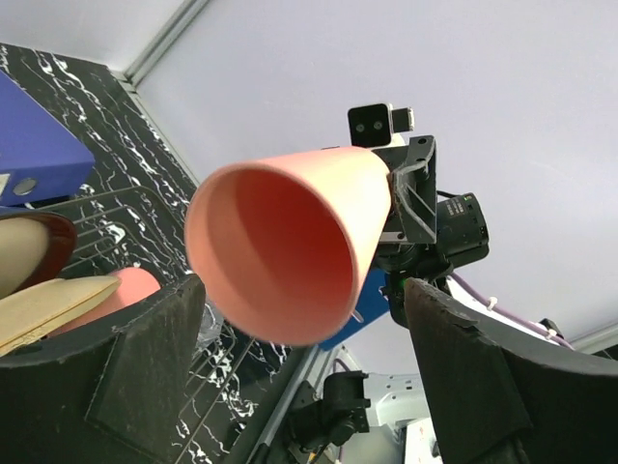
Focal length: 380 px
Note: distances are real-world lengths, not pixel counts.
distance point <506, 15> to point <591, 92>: 20 cm
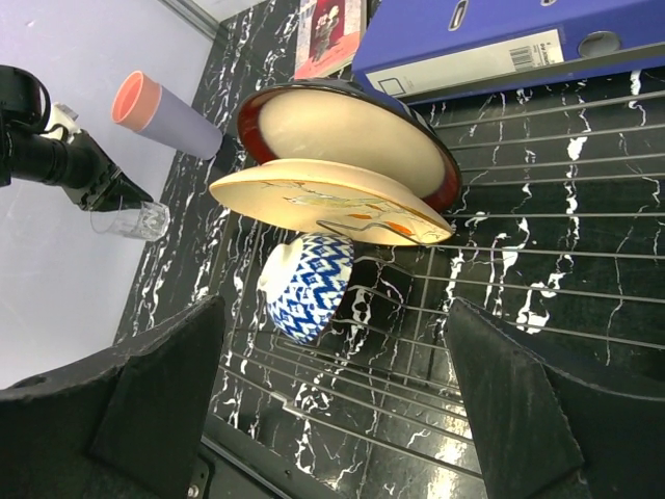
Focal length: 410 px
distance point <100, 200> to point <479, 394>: 57 cm
